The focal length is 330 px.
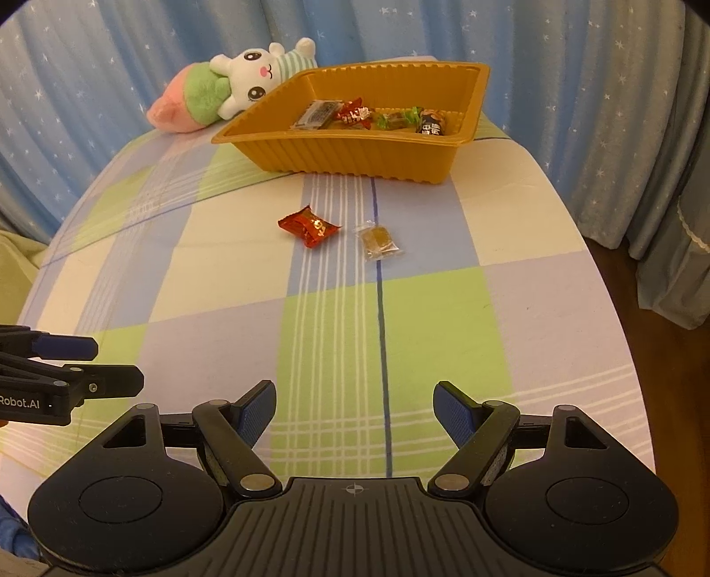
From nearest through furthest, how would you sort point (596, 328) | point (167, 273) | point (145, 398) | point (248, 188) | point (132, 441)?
point (132, 441), point (596, 328), point (145, 398), point (167, 273), point (248, 188)

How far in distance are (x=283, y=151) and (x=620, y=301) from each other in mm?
1241

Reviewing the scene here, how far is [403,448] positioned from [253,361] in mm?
121

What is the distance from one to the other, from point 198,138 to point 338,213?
1.307 ft

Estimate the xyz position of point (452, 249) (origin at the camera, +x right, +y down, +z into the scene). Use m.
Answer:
(0.076, -0.045, 0.247)

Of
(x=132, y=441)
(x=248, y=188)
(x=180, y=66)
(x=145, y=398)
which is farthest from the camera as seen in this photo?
(x=180, y=66)

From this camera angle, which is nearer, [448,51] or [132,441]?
[132,441]

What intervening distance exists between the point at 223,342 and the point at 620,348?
292mm

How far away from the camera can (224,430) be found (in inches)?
3.01

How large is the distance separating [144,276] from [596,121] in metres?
1.222

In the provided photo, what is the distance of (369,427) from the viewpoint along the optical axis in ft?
0.617

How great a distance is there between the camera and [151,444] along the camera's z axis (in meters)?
0.062

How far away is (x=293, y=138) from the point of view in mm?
282

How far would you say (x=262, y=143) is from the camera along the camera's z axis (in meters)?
0.302

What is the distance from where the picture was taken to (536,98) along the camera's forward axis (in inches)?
24.65

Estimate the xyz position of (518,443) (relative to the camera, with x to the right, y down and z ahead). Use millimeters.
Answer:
(46, 38, 79)

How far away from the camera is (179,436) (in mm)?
78

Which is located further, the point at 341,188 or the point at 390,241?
the point at 341,188

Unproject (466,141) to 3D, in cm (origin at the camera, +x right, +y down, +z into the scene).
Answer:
(8.2, -12.3, 21.4)

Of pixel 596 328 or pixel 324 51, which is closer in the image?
pixel 596 328

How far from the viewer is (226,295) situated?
272mm

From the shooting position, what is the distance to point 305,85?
40.1 centimetres

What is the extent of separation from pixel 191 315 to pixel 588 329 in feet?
1.029
